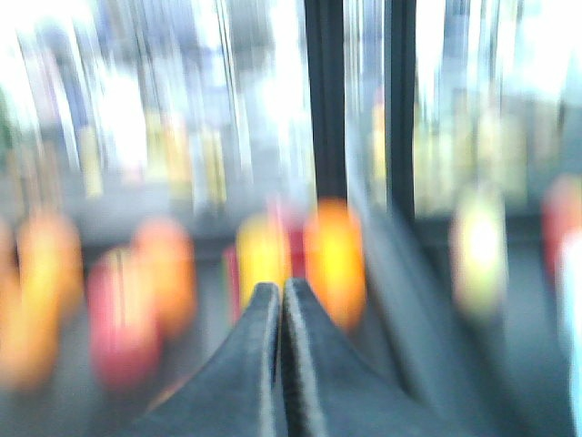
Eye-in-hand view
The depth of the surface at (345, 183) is 85.4cm.
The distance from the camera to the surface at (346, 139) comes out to 85.0cm.
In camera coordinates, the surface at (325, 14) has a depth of 74.9cm.
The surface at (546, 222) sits 80.7cm from the camera.
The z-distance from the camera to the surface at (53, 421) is 50.9cm.
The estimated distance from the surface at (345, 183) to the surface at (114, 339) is 48.7cm.
